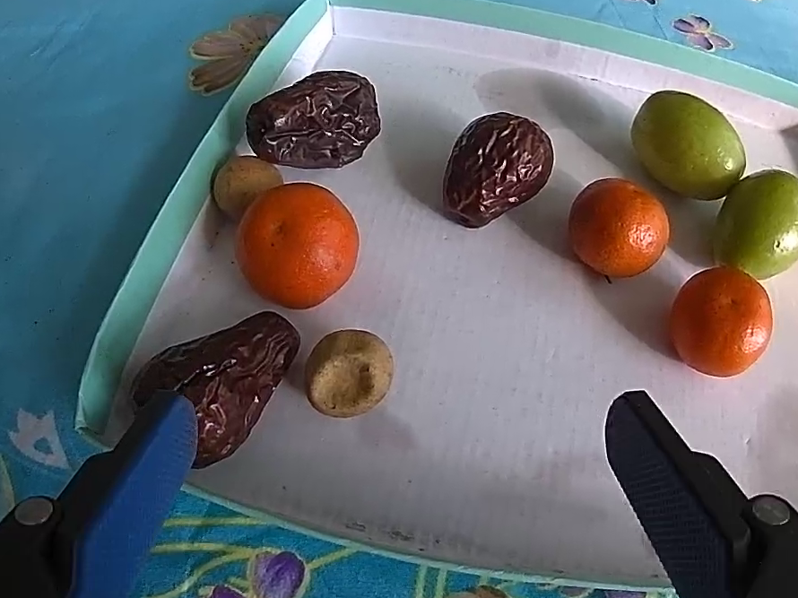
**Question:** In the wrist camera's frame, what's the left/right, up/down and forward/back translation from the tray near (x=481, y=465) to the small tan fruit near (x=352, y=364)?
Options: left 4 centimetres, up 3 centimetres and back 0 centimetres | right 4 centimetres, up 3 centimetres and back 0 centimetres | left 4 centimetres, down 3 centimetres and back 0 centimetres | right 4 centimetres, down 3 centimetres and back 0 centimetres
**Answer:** left 4 centimetres, up 3 centimetres and back 0 centimetres

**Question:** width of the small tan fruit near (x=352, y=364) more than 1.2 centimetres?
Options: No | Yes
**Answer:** Yes

